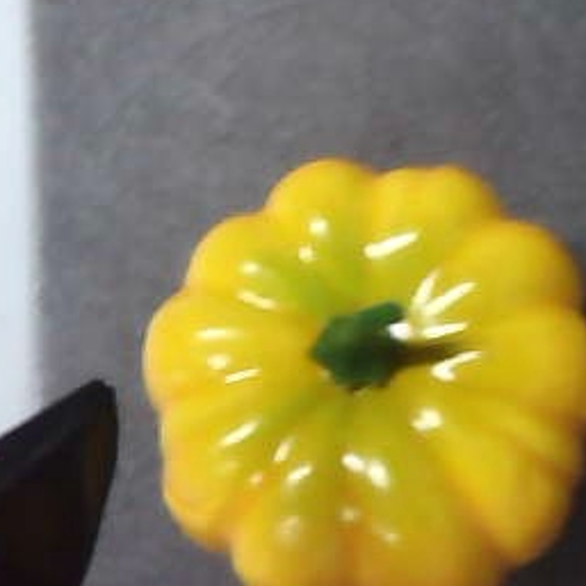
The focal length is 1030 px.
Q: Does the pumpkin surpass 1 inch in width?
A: Yes
